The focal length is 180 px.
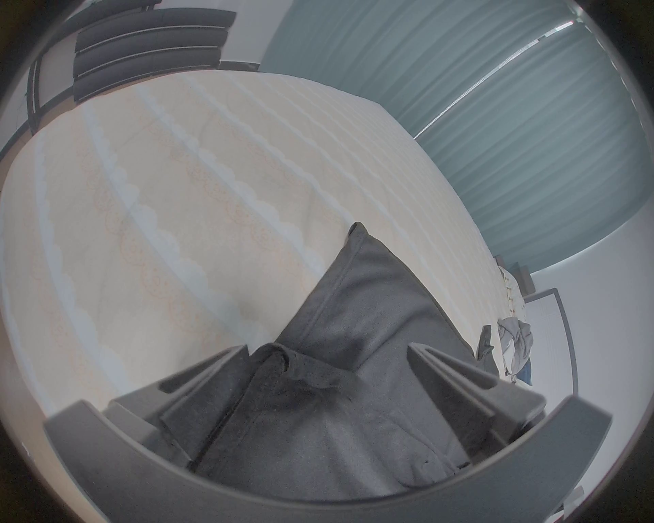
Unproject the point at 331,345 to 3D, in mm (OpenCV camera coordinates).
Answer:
(4, 64, 128)

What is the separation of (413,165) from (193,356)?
68.3 cm

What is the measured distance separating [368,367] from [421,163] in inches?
30.54

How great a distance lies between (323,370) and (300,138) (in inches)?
11.03

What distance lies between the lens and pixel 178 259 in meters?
0.095

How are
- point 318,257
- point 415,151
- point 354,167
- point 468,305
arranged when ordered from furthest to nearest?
point 415,151 → point 468,305 → point 354,167 → point 318,257

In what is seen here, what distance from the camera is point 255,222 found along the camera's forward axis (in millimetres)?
136

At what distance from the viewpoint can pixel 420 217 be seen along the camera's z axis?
0.335 meters

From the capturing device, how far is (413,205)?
33.8 cm

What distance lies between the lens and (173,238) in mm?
97

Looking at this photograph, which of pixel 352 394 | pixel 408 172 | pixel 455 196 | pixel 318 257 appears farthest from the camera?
pixel 455 196

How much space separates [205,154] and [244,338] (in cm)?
16.7

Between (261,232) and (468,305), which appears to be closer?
(261,232)

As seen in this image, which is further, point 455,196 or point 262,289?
point 455,196

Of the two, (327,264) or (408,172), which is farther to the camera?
(408,172)

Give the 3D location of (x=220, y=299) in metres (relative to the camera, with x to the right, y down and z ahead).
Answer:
(-0.068, 0.024, 0.103)

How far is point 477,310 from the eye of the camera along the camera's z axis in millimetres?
369

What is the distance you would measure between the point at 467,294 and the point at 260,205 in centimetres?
46.2

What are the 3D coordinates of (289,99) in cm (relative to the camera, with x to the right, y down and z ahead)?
(-7.1, -31.2, 26.2)

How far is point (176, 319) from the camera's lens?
0.083m

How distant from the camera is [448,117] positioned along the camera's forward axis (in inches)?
34.49

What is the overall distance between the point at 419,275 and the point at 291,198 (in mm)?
206

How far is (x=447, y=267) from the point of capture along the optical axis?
0.324m
